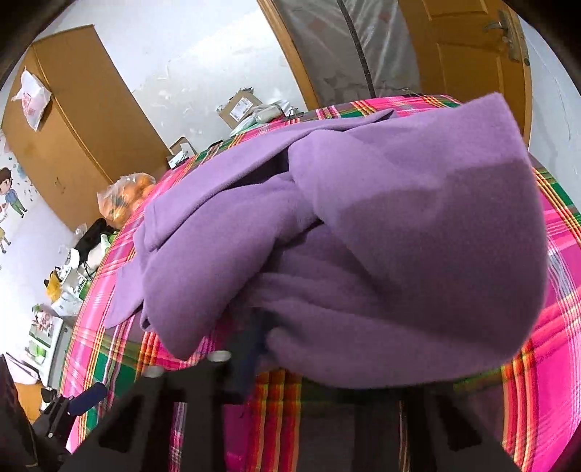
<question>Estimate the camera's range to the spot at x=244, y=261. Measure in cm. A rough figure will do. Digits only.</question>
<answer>13</answer>
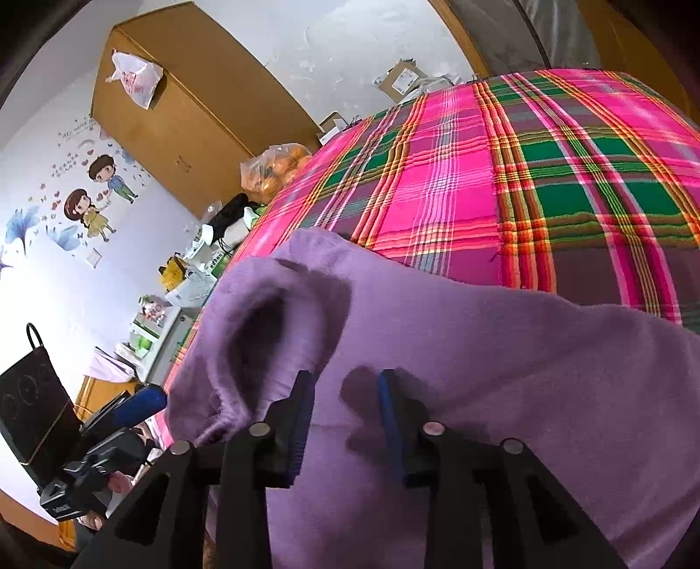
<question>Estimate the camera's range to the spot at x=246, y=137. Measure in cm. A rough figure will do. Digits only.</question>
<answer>98</answer>
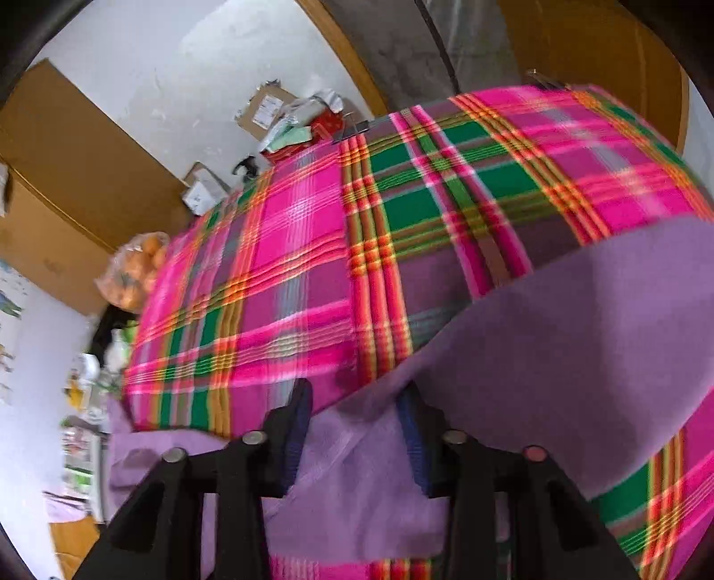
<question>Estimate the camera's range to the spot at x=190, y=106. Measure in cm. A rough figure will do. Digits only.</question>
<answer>75</answer>
